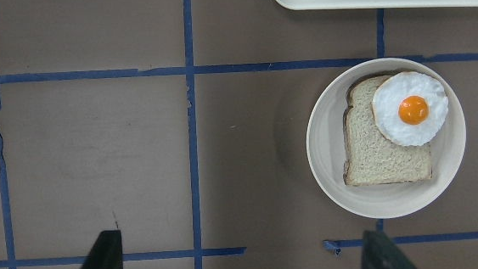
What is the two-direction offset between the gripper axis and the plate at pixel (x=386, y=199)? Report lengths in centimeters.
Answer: right: 21.2 centimeters and down: 10.9 centimeters
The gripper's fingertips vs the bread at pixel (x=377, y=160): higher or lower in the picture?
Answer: lower
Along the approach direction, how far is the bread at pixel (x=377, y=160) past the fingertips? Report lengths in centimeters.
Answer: around 32.5 centimeters
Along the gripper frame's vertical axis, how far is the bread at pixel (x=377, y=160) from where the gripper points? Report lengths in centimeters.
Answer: down: 5.6 centimeters
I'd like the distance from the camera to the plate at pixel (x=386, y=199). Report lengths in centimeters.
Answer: around 50.2 centimeters
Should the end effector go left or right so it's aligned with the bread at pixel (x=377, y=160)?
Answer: right
